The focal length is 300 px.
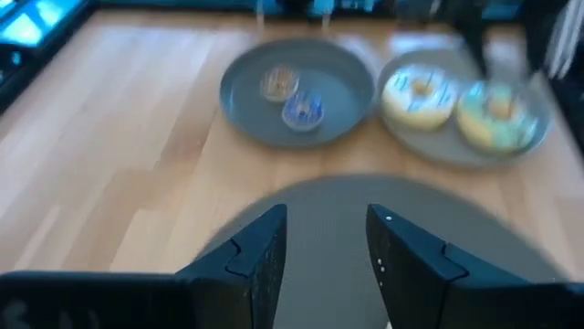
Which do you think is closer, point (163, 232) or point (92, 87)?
point (163, 232)

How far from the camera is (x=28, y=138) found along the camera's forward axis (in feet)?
1.214

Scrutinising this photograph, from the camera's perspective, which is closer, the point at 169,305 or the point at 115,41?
the point at 169,305

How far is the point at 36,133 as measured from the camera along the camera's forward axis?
0.374 metres

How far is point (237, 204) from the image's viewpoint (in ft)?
1.020

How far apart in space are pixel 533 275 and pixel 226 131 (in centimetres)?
34.8

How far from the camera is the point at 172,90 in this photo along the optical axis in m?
0.414

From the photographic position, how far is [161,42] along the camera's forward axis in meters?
0.478

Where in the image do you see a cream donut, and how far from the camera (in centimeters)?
(419, 96), 34.8 centimeters

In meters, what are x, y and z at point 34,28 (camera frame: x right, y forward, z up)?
(-0.417, 0.469, 0.222)

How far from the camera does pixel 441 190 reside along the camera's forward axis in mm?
313

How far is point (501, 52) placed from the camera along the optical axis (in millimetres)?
441

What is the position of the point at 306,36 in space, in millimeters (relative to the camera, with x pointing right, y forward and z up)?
(18, 479, 213)

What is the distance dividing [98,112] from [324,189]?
319 millimetres

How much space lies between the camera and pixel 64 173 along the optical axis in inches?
13.35

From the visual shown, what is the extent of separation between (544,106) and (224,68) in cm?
41.8

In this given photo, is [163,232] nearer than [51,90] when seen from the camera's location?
Yes

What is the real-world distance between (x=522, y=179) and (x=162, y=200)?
0.390m
